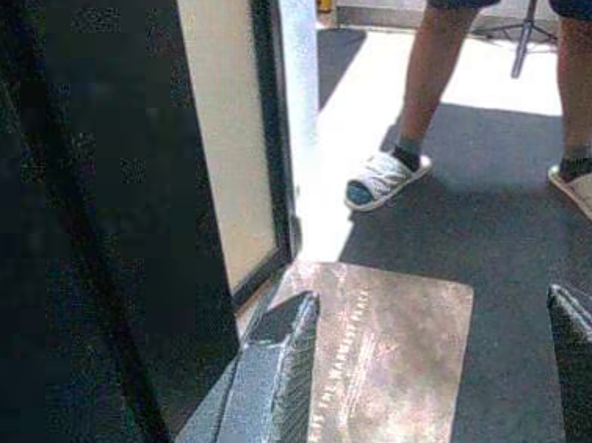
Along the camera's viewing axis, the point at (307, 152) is 1289 mm out.
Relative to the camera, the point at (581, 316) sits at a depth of 90 mm.
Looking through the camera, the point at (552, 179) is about 1436 mm away.
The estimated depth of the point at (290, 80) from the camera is 1121 mm.
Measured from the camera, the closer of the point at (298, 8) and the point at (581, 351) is the point at (581, 351).
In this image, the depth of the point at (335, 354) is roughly 1092 mm.
